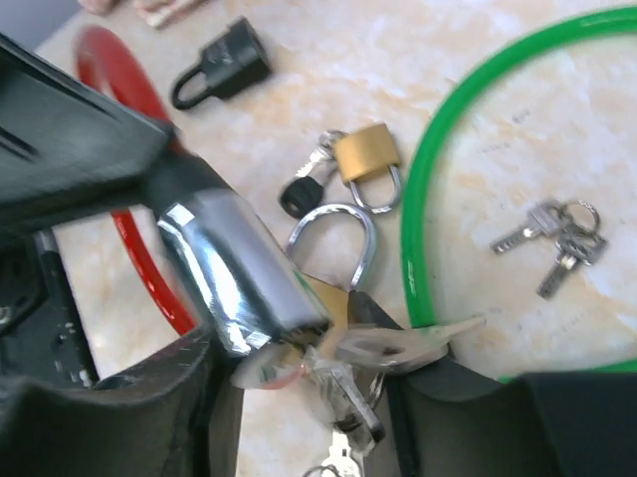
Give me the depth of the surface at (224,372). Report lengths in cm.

9.2 centimetres

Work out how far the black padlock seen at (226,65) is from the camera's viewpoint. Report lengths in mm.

332 millimetres

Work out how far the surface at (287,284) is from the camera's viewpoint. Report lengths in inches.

3.8 inches

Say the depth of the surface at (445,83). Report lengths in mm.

278 millimetres

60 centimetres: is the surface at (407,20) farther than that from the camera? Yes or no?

no

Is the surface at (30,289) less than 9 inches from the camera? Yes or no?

no

